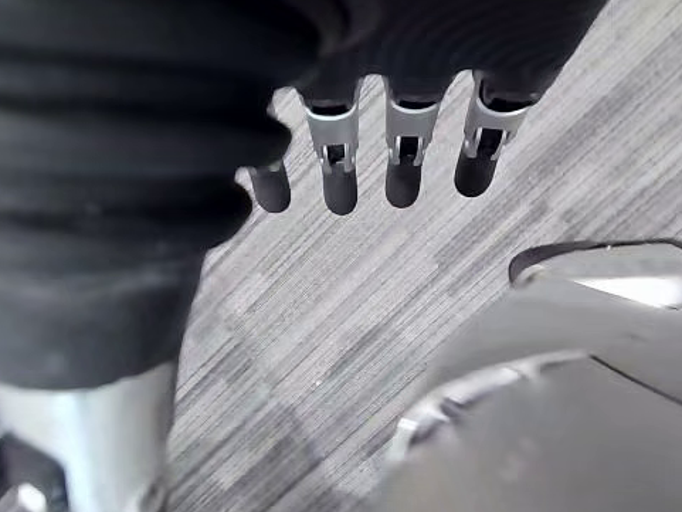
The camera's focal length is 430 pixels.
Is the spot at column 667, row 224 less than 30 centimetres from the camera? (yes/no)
no
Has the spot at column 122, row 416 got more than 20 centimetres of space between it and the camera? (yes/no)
no
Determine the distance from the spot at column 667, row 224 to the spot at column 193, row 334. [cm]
62.5 centimetres
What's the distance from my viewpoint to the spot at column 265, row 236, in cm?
63.8 centimetres
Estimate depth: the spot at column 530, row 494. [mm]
123 millimetres
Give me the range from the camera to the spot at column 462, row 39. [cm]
8.1 centimetres
